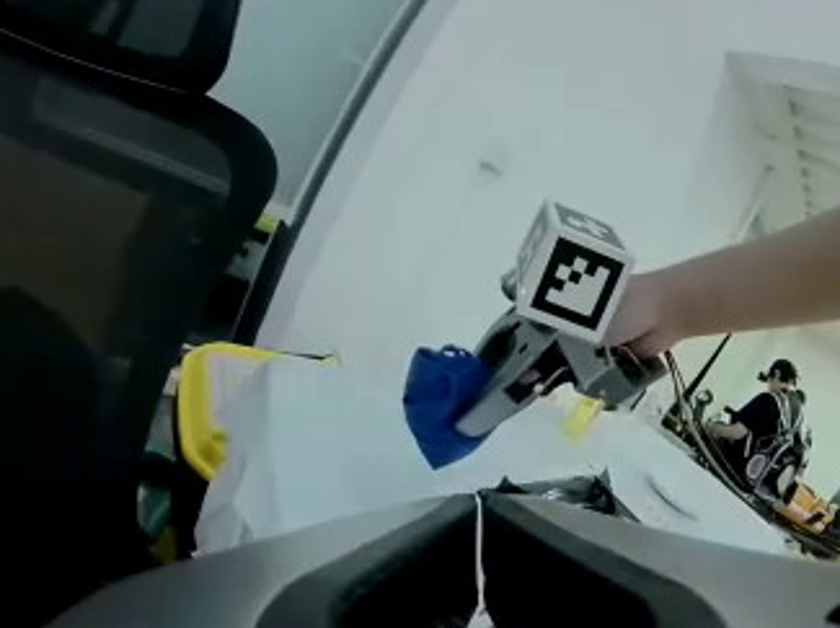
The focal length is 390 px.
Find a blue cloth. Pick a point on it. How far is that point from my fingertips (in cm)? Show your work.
Where the fingertips would meet: at (500, 487), depth ~ 11.0 cm
Blue cloth: at (443, 378), depth ~ 32.3 cm
Ahead = object depth - fingertip depth = 32.3 - 11.0 = 21.3 cm
Right of the fingertips ~ -3.4 cm
Down from the fingertips ~ 0.6 cm
Straight-line distance = sqrt(ahead**2 + right**2 + down**2) = sqrt(21.3**2 + (-3.4)**2 + 0.6**2) = 21.6 cm
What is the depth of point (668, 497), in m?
0.70
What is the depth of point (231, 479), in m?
0.42
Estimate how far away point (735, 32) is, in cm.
143.3
